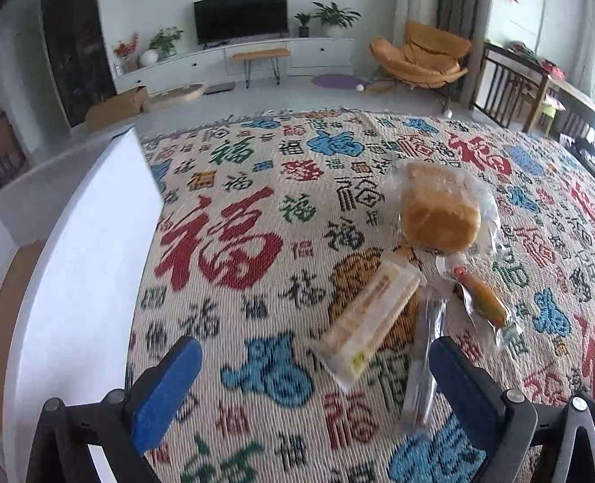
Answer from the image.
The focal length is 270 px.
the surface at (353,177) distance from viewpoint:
292 millimeters
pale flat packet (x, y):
(372,314)
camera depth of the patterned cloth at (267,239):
235 millimeters
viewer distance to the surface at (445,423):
128 millimeters
